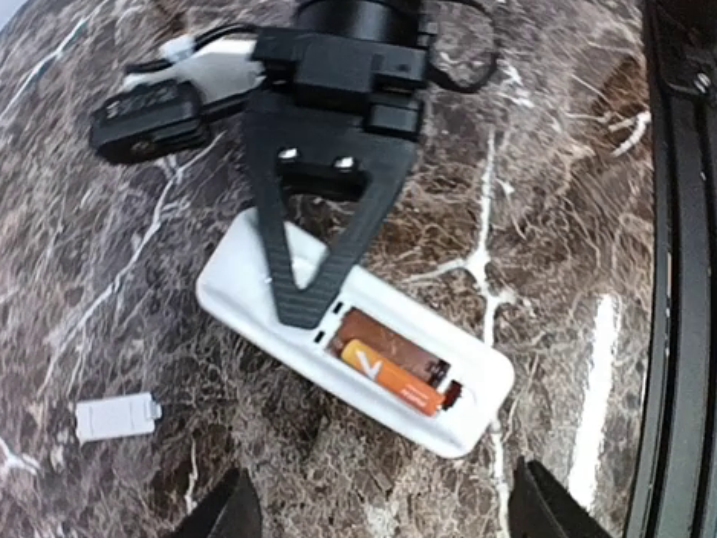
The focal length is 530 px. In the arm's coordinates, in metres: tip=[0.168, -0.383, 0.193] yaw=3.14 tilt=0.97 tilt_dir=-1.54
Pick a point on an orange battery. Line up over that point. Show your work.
Orange battery: at (358, 355)
Going straight down, the gripper lands at: (403, 497)
Gap right in the picture ~ -0.013 m
Gap up in the picture ~ 0.054 m
Picture right, in the arm's axes = (cos(yaw), sin(yaw)) = (cos(3.14), sin(3.14)) = (-1.000, 0.002)
Picture up, in the arm's axes = (-sin(yaw), cos(yaw)) = (-0.002, -1.000)
Move = gap right * picture right + gap up * picture up = -0.013 * (-1.000, 0.002) + 0.054 * (-0.002, -1.000) = (0.013, -0.054) m
Target = tip + move = (0.168, -0.383) + (0.013, -0.054) = (0.181, -0.437) m
Length of the move = sqrt(0.013**2 + (-0.054)**2) = 0.056 m
Lined up to begin with (within 0.02 m)? 0.056 >= 0.02, so no
